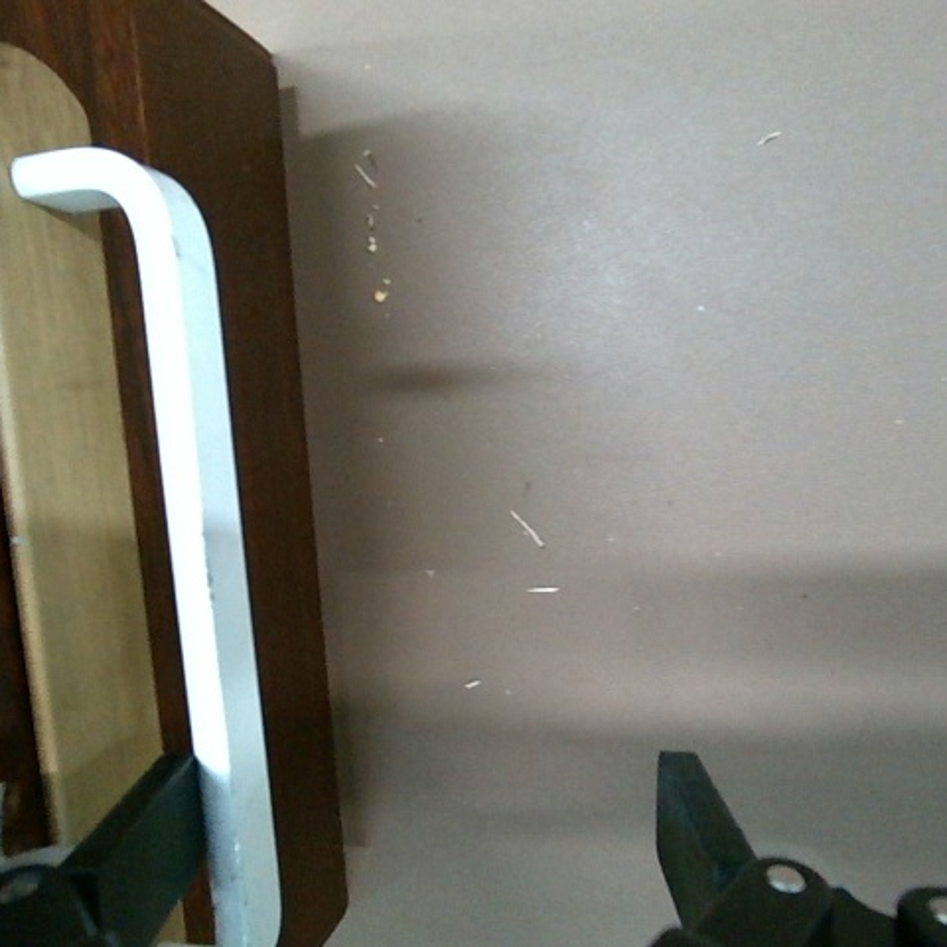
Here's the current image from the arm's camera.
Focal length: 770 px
tell me up or down in the wrist image to point at the white handle @ (73, 178)
Up
Is the white handle @ (73, 178) sitting left or right of the fingertips?
Left
